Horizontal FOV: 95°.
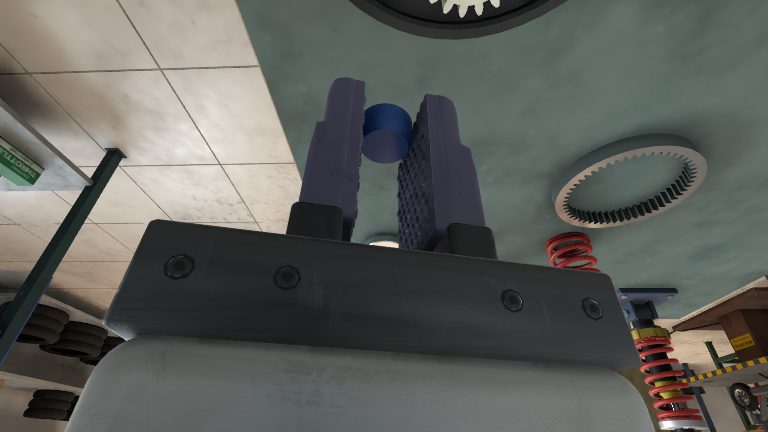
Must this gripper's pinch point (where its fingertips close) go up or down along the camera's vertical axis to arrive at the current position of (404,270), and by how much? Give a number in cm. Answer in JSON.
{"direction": "down", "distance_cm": 4.1}

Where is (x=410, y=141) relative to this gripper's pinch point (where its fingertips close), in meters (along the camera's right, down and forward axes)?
(0.009, 0.006, -0.009)

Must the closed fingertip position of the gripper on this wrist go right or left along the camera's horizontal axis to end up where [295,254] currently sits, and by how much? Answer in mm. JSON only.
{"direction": "left", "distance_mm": 16}

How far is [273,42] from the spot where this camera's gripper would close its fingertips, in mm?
149

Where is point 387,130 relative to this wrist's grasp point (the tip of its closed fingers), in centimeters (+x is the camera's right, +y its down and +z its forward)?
(0.1, 0.3, -1.4)

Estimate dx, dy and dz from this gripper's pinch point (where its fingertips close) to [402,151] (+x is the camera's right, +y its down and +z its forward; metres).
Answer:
(0.006, 0.009, -0.007)

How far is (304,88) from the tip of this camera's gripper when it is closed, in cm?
15.5

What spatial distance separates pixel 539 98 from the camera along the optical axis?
26.1 cm

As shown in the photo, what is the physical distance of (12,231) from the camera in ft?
6.639

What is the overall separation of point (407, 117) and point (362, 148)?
0.018 metres

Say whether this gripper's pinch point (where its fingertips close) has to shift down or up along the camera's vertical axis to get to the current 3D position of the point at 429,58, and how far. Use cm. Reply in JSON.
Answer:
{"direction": "up", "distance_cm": 7.4}

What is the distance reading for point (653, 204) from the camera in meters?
0.353

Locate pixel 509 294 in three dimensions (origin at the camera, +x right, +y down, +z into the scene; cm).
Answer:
(2.5, 1.5, 7.0)

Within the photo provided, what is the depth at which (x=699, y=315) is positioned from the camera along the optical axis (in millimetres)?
2871

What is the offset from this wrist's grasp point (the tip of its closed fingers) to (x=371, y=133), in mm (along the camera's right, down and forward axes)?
(-4, 4, -13)

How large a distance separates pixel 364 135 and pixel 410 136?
1.5 cm

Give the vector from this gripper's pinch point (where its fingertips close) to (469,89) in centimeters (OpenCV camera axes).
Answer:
(6.2, -6.0, 12.8)

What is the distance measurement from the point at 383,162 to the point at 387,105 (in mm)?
20

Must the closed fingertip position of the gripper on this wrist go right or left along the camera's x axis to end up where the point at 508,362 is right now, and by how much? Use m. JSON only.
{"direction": "right", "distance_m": 0.023}

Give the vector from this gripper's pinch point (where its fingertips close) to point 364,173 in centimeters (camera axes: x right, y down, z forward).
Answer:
(-1.8, -0.9, 20.6)
